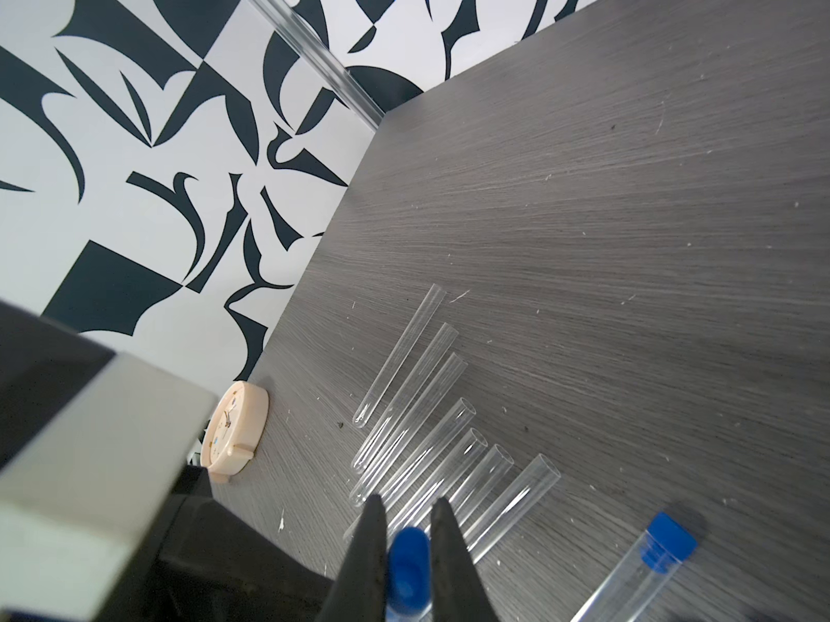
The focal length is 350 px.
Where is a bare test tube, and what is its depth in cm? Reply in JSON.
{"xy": [436, 292], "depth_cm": 35.2}
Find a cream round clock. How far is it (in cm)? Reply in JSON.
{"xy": [236, 426], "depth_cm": 49.0}
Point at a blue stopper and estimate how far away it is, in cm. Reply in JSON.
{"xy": [409, 577], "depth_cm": 6.5}
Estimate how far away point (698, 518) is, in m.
0.154
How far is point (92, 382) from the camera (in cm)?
6.4
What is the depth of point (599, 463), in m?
0.190
